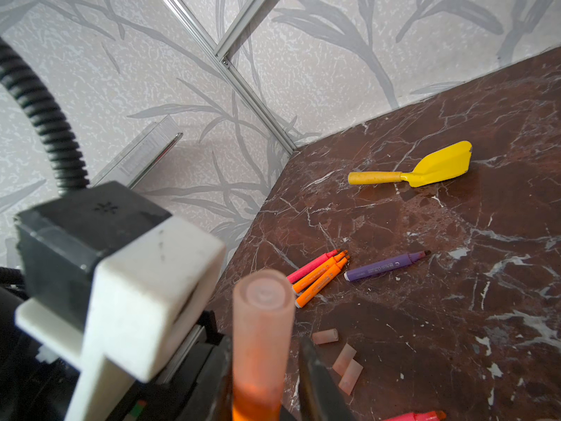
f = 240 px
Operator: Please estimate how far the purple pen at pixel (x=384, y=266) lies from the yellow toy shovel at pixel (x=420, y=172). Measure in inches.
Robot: Between the purple pen at pixel (x=384, y=266) and the yellow toy shovel at pixel (x=420, y=172), the distance is 7.1 in.
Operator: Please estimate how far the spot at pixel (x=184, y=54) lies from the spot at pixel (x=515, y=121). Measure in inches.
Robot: Between the spot at pixel (x=184, y=54) and the spot at pixel (x=515, y=121), the distance is 31.2 in.
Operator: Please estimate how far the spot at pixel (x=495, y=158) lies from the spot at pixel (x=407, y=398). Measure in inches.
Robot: Between the spot at pixel (x=495, y=158) and the spot at pixel (x=407, y=398), the distance is 12.9 in.
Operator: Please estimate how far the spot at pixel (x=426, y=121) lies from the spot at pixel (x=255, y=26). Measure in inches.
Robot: Between the spot at pixel (x=426, y=121) and the spot at pixel (x=255, y=26), the distance is 19.5 in.
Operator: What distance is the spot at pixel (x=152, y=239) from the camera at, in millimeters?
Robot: The spot at pixel (x=152, y=239) lies at roughly 62 mm from the camera.
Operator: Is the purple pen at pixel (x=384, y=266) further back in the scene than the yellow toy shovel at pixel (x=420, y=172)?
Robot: No.
